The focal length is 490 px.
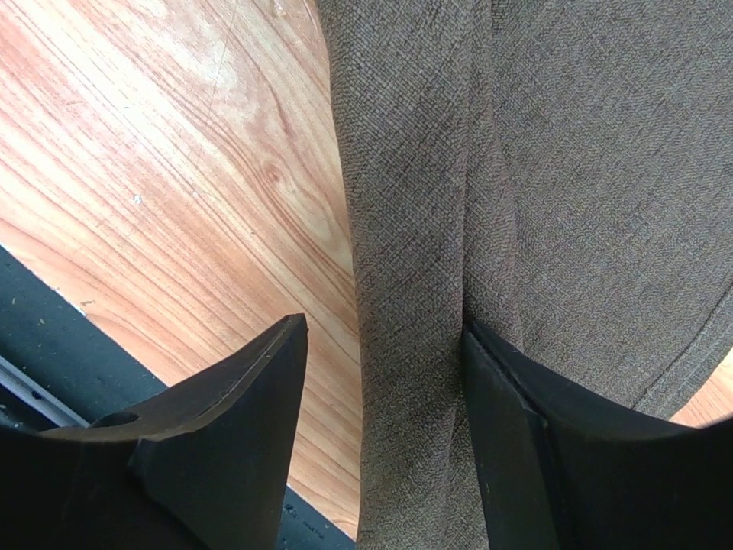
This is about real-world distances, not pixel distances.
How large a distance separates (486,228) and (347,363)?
6.8 centimetres

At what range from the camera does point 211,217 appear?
157mm

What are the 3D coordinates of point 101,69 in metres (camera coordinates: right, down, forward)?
(-0.076, -0.059, 0.143)

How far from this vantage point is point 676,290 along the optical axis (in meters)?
0.190

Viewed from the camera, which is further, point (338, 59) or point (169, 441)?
point (338, 59)

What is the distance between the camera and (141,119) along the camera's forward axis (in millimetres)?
147

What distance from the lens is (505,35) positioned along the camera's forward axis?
0.156m

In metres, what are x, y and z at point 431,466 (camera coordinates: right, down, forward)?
(0.021, 0.060, 0.153)

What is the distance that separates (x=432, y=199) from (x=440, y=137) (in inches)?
0.65

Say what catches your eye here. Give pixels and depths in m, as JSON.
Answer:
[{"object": "napkin", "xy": [615, 172], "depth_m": 0.174}]

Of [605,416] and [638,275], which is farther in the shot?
[638,275]

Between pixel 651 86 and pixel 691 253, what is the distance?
66 mm

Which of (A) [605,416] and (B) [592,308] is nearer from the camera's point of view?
(A) [605,416]

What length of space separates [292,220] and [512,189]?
76 mm

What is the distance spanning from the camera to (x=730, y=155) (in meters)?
0.180

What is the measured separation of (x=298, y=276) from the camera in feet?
0.543

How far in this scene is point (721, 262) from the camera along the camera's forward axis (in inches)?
7.50

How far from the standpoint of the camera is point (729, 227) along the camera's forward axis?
0.187 m
